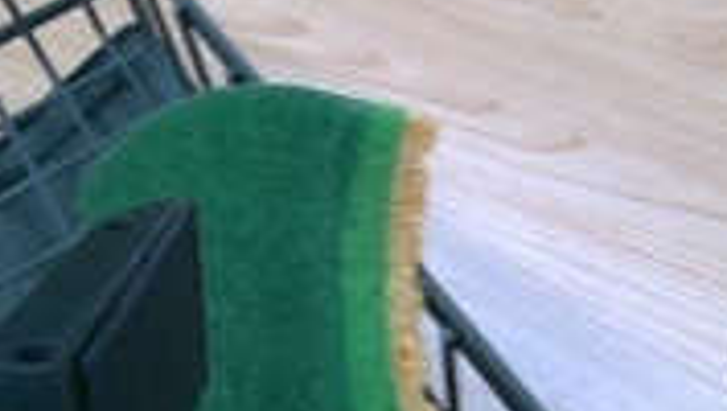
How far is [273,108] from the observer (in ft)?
0.49

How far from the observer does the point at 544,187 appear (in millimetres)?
293

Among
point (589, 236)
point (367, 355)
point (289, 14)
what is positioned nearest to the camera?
point (367, 355)

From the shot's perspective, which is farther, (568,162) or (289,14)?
(289,14)

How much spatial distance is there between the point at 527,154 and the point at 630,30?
0.07 m

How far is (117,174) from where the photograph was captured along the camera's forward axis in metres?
0.18

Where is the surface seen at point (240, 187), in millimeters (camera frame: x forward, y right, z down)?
(151, -20, -3)

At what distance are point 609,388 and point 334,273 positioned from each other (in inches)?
5.35

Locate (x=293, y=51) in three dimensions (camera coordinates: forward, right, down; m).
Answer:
(0.344, -0.026, -0.059)

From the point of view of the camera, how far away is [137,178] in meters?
0.17

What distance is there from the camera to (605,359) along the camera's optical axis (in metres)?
0.26

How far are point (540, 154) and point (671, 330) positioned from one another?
0.250 ft

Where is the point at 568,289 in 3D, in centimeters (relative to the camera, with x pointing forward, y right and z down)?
(27.0, 6.3, 2.6)

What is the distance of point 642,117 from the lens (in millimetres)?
304

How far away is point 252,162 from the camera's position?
0.492 feet

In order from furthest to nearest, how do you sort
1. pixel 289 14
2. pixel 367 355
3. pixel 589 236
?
1. pixel 289 14
2. pixel 589 236
3. pixel 367 355

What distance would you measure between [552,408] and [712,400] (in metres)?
0.04

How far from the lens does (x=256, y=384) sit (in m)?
0.14

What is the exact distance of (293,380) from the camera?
0.467 feet

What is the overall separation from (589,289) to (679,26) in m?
0.12

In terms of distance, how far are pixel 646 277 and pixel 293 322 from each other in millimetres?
158

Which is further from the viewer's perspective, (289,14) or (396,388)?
(289,14)
